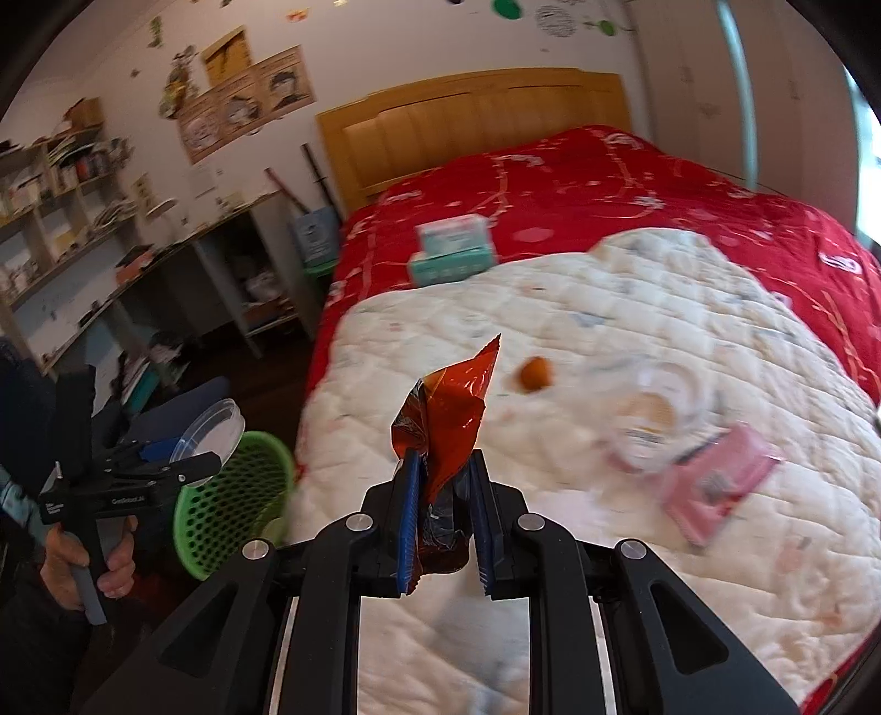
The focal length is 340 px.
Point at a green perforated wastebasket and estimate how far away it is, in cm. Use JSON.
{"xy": [224, 512], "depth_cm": 51.6}
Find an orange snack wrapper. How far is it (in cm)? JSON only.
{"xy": [439, 418], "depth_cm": 11.3}
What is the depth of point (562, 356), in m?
0.374
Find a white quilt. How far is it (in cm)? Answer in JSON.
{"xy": [475, 664], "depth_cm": 15.4}
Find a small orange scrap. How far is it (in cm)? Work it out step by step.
Position in the image: (537, 373)
Opposite edges: (519, 381), (552, 367)
Size in the image = sqrt((552 - 519)^2 + (381 - 367)^2) = 36 px
Real size ≈ 3.9 cm
Depth = focal length * real size / size in the image = 340 * 3.9 / 36 = 36.8 cm
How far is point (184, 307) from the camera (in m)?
1.855
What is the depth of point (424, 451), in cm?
11.3
